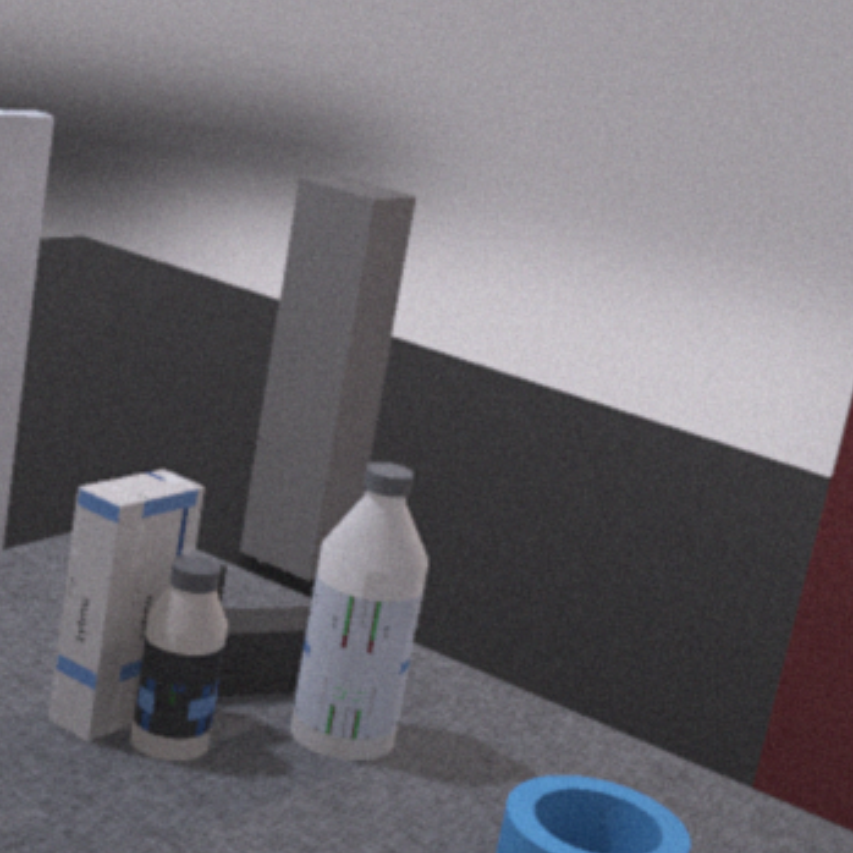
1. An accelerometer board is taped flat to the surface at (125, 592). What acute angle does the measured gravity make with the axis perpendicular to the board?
90°.
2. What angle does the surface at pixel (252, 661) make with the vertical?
0°.
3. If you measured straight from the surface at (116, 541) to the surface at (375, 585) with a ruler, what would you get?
164 millimeters.
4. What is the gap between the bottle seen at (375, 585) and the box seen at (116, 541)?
80 millimeters.
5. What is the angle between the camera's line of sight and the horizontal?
15°.
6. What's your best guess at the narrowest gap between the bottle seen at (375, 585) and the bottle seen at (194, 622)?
60 millimeters.
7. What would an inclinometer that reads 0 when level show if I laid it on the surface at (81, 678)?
90°.
